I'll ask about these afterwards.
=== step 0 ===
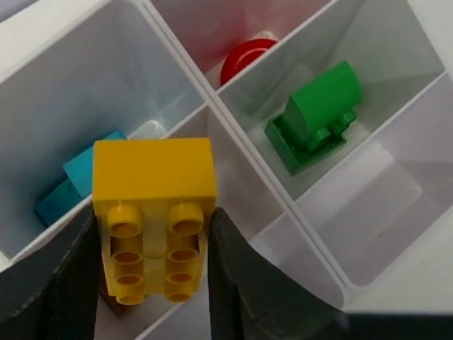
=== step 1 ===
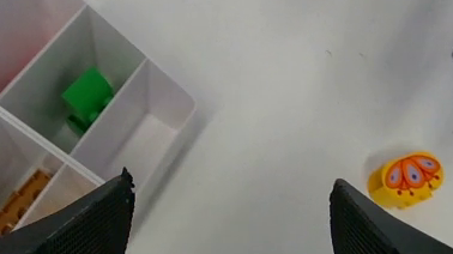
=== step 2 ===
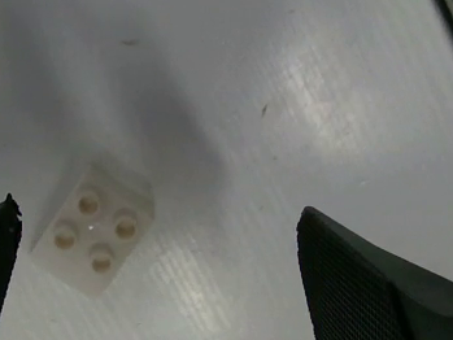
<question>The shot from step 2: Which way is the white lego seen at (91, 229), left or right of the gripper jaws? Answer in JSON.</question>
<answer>{"value": "left"}</answer>
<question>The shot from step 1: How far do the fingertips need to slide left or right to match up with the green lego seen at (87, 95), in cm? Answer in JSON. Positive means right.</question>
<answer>{"right_cm": -11.4}</answer>
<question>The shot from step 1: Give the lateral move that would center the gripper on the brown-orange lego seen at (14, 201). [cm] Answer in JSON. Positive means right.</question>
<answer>{"right_cm": -17.1}</answer>
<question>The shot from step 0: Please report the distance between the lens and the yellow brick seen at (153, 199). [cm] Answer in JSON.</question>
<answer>{"value_cm": 13.0}</answer>
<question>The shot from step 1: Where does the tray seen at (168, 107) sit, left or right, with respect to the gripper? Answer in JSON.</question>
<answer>{"value": "left"}</answer>
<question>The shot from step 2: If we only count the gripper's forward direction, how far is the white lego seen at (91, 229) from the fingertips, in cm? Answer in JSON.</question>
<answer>{"value_cm": 1.7}</answer>
